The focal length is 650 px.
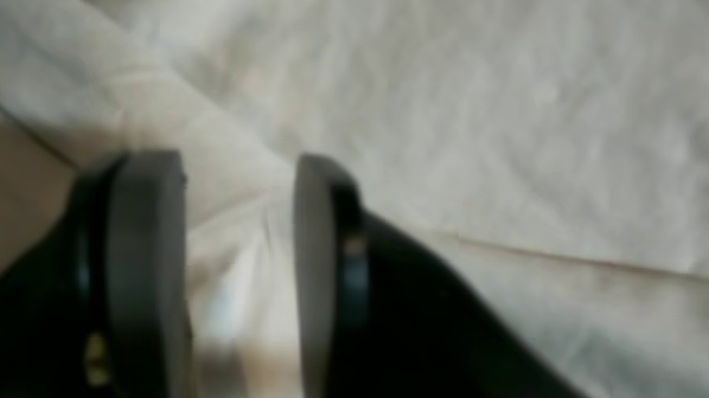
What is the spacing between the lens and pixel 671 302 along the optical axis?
16.7cm

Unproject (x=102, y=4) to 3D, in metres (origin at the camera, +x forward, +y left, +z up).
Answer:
(0.194, 0.078, 0.061)

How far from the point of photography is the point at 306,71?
185mm

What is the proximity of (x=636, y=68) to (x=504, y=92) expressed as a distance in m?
0.031

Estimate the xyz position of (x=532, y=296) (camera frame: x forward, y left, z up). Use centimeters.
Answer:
(16.9, -4.2, -2.4)

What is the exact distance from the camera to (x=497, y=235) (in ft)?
0.568

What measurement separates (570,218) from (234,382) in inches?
3.72

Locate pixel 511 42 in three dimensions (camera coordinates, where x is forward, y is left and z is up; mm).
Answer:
(181, -39, 40)

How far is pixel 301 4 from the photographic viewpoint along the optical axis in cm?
18.8

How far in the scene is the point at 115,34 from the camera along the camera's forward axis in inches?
7.53

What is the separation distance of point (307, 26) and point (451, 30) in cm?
3.9

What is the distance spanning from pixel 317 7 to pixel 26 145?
97 mm

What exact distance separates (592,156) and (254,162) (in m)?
0.086

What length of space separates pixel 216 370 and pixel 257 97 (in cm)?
7.7

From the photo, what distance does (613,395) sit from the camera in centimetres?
16.3

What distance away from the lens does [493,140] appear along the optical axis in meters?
0.178

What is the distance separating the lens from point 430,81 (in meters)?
0.181

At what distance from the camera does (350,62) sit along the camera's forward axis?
18.4 cm
